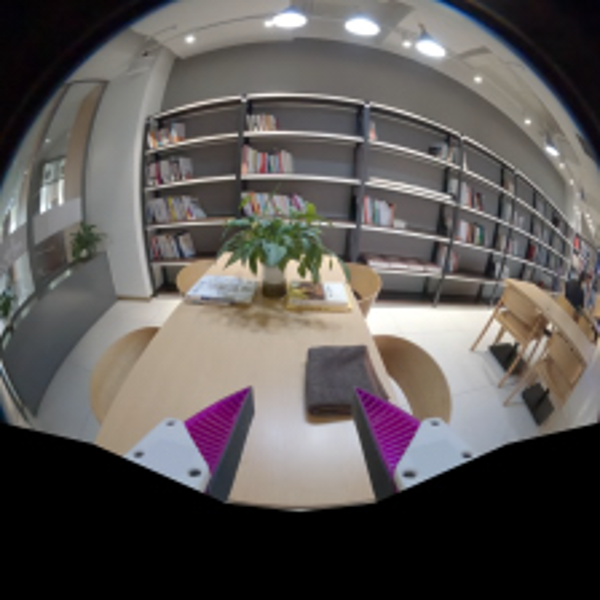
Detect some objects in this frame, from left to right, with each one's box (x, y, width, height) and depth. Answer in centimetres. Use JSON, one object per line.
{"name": "wooden table", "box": [96, 292, 298, 217], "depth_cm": 58.5}
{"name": "wooden chair", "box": [177, 260, 37, 35], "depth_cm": 118.2}
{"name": "book", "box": [185, 276, 72, 29], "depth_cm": 85.7}
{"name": "green potted plant", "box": [217, 193, 131, 104], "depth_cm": 71.7}
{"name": "book", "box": [287, 281, 64, 30], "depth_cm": 84.2}
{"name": "dark gray folded towel", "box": [305, 346, 83, 69], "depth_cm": 50.6}
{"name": "wooden chair", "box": [346, 262, 37, 57], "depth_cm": 128.7}
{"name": "wooden chair", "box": [375, 335, 78, 88], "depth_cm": 60.7}

